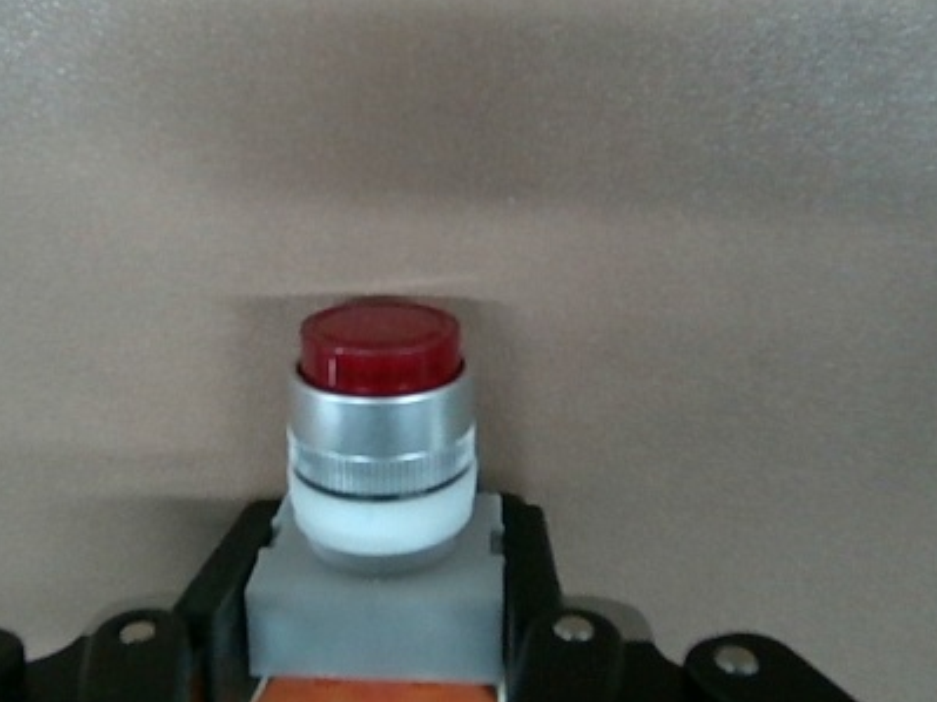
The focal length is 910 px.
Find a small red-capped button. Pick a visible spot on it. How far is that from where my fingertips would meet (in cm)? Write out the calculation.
Where the fingertips would meet: at (387, 589), depth ≈ 16.4 cm
Small red-capped button: at (372, 346), depth ≈ 13.3 cm
Forward = object depth − fingertip depth = 13.3 − 16.4 = -3.1 cm
Right of the fingertips ≈ 0.0 cm
Down from the fingertips ≈ -4.7 cm
Total distance = √(forward² + right² + down²) = √((-3.1)² + 0.0² + (-4.7)²) = 5.6 cm
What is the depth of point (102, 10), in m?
0.135
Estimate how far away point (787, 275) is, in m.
0.152
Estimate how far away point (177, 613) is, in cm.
12.2
